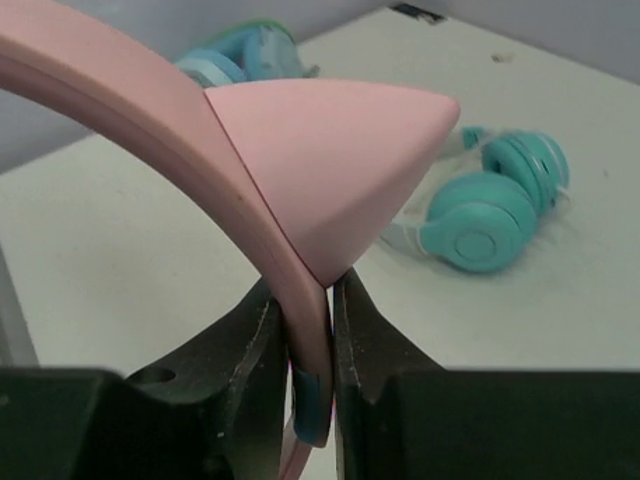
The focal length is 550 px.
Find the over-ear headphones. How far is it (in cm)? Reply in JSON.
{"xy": [483, 214], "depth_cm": 42.5}
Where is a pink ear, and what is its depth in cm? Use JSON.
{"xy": [334, 151], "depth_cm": 10.4}
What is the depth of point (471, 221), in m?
0.43
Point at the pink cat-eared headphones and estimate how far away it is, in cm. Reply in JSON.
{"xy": [300, 165], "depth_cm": 10.2}
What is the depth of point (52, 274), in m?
0.54
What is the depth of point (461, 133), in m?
0.57
